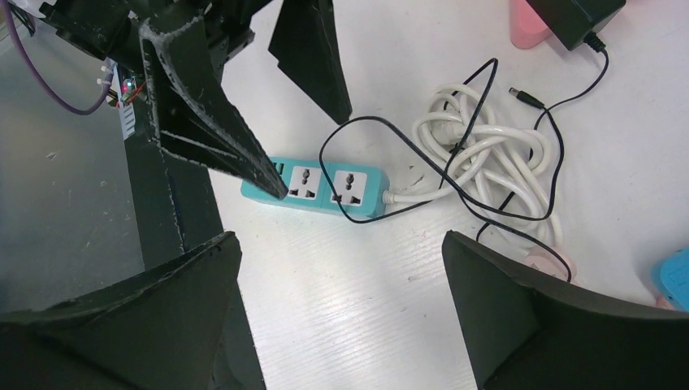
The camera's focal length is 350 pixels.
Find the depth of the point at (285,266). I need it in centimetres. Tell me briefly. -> Around 38.6 cm.
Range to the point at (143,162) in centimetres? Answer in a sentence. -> That's 49.2 cm.
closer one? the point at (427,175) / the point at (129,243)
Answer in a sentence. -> It looks like the point at (427,175) is nearer.
